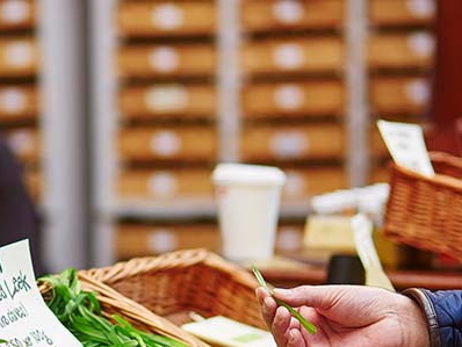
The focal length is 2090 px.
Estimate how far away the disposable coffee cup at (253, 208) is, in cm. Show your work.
Opposite edges: (248, 164), (248, 265)
Real size ≈ 27.0 cm
Size in the image = 265 − 164 = 101 px
Distance from the camera = focal length × real size / size in the image = 2090 × 27.0 / 101 = 558.7 cm
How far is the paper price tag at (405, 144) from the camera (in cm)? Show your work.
Opposite edges: (377, 121), (433, 175)
Real size ≈ 18.7 cm
Size in the image = √((433 − 377)² + (175 − 121)²) = 78 px
Distance from the camera = focal length × real size / size in the image = 2090 × 18.7 / 78 = 501.1 cm
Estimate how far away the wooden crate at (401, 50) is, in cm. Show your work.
Opposite edges: (367, 50), (434, 49)
Real size ≈ 35.8 cm
Size in the image = √((434 − 367)² + (50 − 49)²) = 67 px
Distance from the camera = focal length × real size / size in the image = 2090 × 35.8 / 67 = 1116.7 cm
